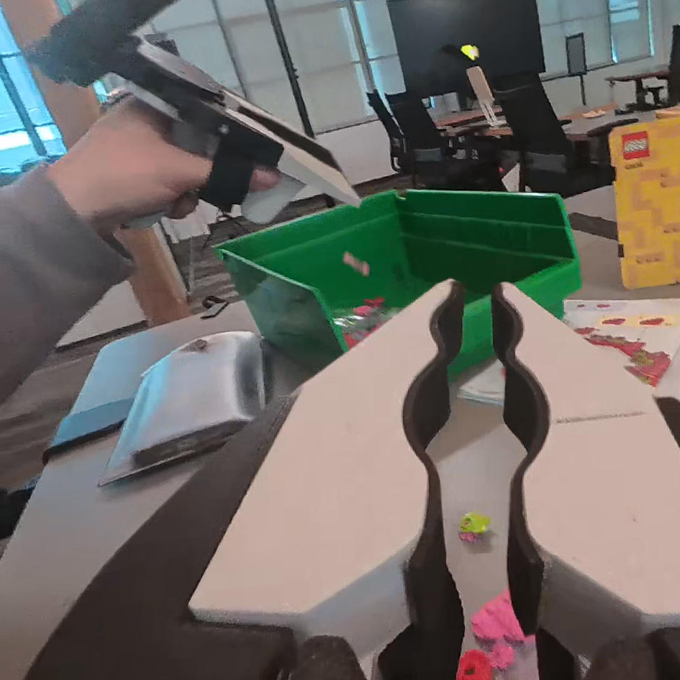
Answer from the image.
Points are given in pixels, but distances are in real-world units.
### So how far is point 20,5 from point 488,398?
approx. 295.8 centimeters

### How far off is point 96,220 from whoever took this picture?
approx. 40.6 centimeters

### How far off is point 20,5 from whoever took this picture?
approx. 267.1 centimeters

